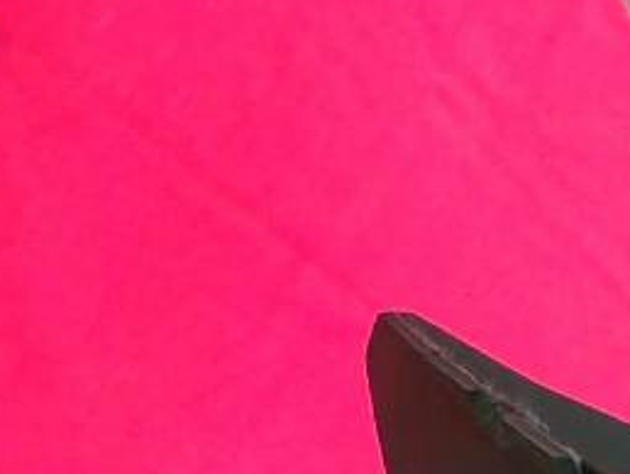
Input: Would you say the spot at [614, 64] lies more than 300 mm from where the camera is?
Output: Yep
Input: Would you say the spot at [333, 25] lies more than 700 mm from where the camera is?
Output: Nope
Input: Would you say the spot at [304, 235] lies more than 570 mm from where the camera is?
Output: Nope
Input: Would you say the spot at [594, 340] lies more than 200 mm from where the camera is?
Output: Yep
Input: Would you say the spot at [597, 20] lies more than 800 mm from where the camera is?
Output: Nope
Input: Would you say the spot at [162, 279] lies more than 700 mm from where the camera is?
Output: Nope
